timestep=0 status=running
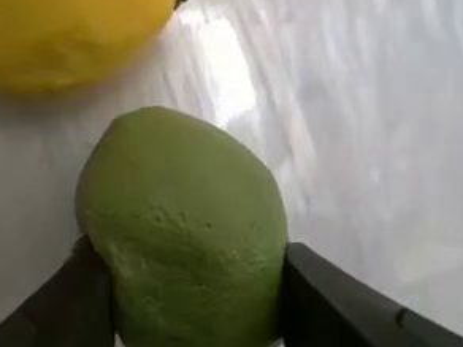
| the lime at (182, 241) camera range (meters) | 0.090 |
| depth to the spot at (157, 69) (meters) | 0.132 |
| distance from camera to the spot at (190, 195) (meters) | 0.092 |
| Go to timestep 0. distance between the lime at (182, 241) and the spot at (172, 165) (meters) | 0.014 |
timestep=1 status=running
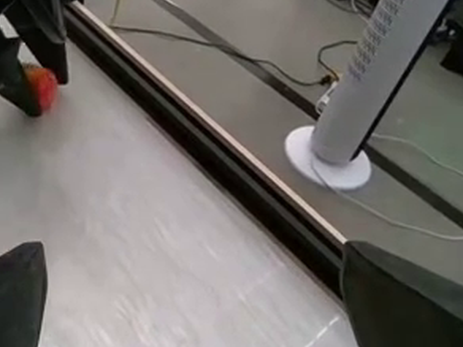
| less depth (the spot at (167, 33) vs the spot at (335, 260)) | spot at (335, 260) |
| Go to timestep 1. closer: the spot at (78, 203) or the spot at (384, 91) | spot at (78, 203) |
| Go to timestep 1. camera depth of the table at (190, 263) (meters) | 0.327 |
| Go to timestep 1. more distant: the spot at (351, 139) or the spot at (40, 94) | spot at (351, 139) |
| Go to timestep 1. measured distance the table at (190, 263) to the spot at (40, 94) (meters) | 0.173 |
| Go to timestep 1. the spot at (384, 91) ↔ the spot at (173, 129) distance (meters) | 1.268 |
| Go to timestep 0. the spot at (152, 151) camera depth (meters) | 0.096 |
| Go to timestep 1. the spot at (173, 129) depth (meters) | 0.405 |
